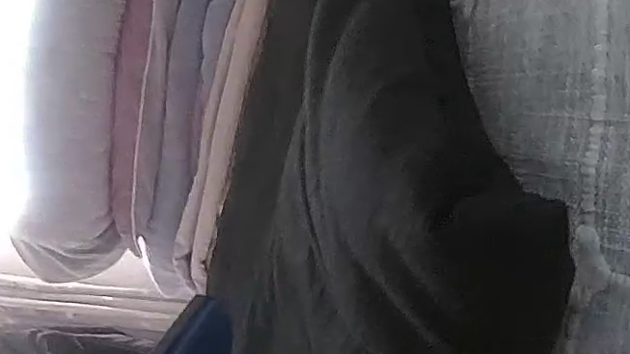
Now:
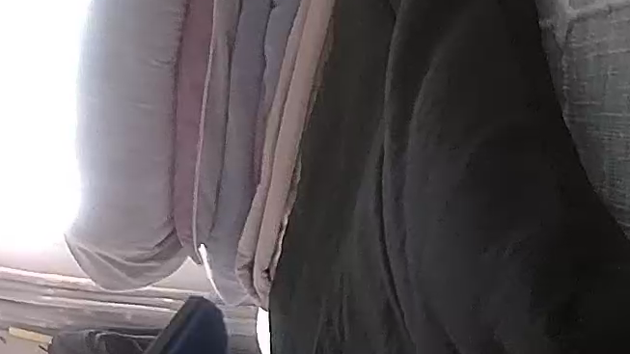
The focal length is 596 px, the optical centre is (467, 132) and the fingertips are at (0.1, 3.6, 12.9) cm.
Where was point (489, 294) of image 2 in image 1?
[383, 201]
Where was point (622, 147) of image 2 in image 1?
[515, 103]
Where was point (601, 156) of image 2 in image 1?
[498, 113]
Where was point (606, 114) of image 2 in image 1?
[502, 76]
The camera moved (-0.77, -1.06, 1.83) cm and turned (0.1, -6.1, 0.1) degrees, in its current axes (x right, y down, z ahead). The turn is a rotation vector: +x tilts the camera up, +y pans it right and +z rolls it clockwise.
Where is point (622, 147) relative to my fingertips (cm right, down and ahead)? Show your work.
Match in image 1: (515, 103)
Lens distortion: too large to triangulate
Depth by eye ≈ 14.7 cm
Right of the camera = (x - centre x) × depth / focal length = (622 - 467) × 14.7 / 596 = 3.8 cm
Down from the camera = (y - centre y) × depth / focal length = (147 - 132) × 14.7 / 596 = 0.4 cm
Offset = (right, down, depth) - fingertips = (3.8, 0.4, 14.7) - (0.1, 3.6, 12.9) = (3.7, -3.2, 1.8) cm
Is that point where the fingertips would close? no
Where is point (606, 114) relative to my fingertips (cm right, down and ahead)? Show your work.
Match in image 1: (502, 76)
Lens distortion: small
With the camera's turn undone = (502, 76) rotated by (-0.1, 6.1, -0.1) degrees = (566, 76)
Disparity in x = 566 - 606 = -40 px
Pixels from centre = 566 - 467 = 99 px
Depth = (focal length × move right - pixels from centre × move ahead) / disparity = (596 × (-0.77) - 99 × 1.83) / (-40) = (-458.92 - 181.17) / (-40) = -640.09 / (-40) = 16.0 cm
Right of the camera = (x - centre x) × depth / focal length = (606 - 467) × 16.0 / 596 = 3.7 cm
Down from the camera = (y - centre y) × depth / focal length = (114 - 132) × 16.0 / 596 = -0.5 cm
Offset = (right, down, depth) - fingertips = (3.7, -0.5, 16.0) - (0.1, 3.6, 12.9) = (3.6, -4.1, 3.1) cm
Is that point where the fingertips would close? no
